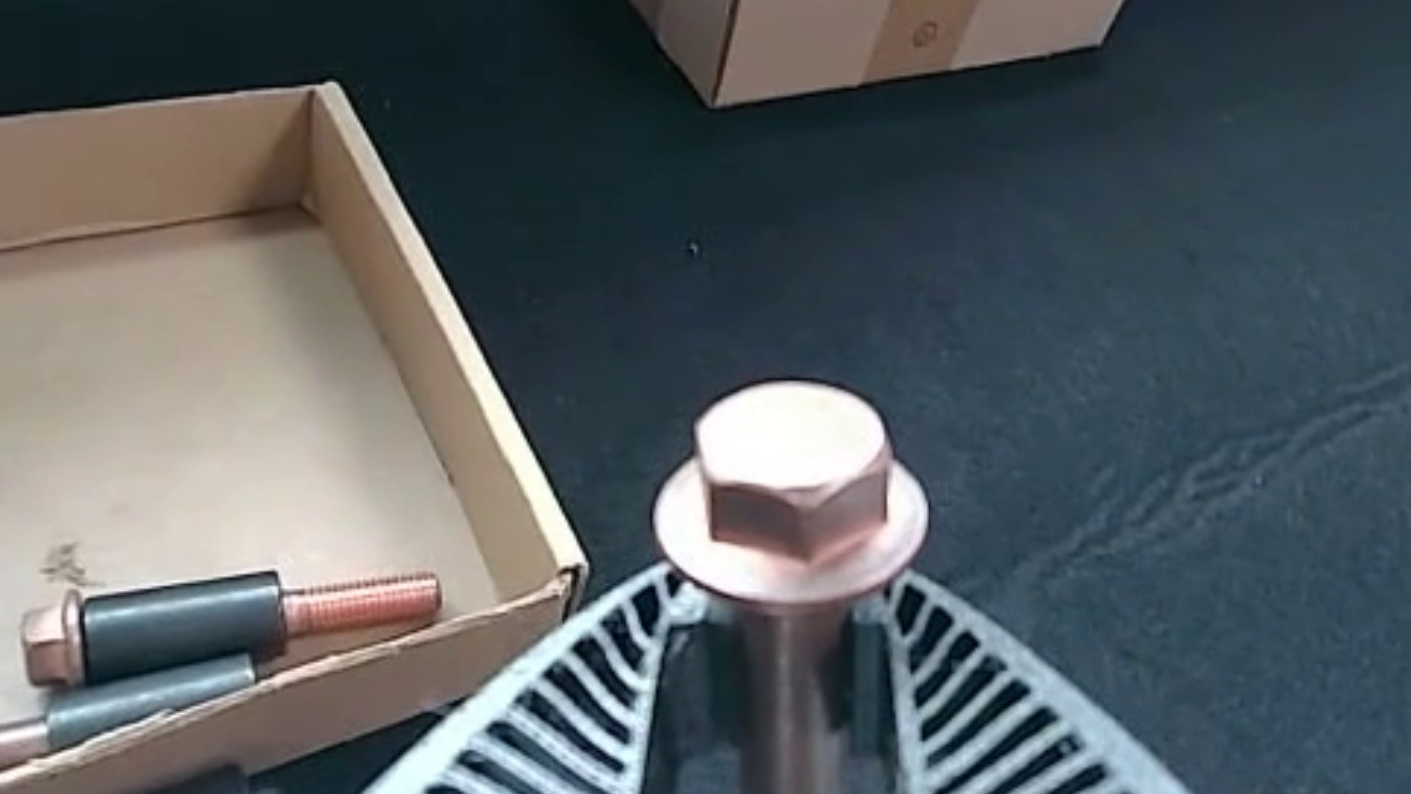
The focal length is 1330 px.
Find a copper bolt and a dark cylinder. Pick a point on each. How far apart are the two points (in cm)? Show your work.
Copper bolt: pixel (794, 514), depth ≈ 11.2 cm
Dark cylinder: pixel (139, 631), depth ≈ 26.2 cm
Gap across the image ≈ 14.5 cm
Depth gap = 26.2 − 11.2 = 15.0 cm
Straight-line distance = √(gap across the image² + depth gap²) = √(14.5² + 15.0²) = 20.9 cm
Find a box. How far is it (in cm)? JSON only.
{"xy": [768, 33], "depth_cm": 46.8}
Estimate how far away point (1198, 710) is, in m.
0.370
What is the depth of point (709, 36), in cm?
46.9
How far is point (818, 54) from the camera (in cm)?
49.2
